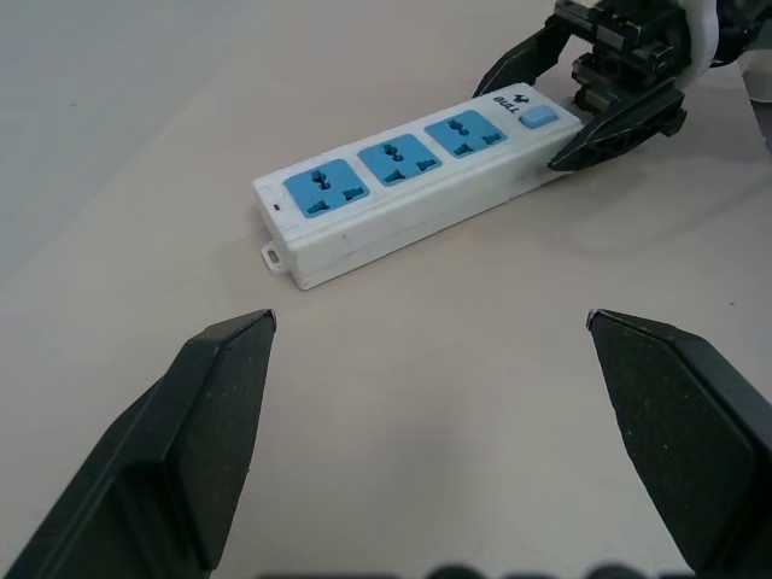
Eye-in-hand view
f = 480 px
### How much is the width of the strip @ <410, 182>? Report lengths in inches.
Around 2.4 inches.

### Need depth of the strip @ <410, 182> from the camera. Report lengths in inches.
Around 9.0 inches.

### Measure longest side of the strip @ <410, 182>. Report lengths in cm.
Around 16.9 centimeters.

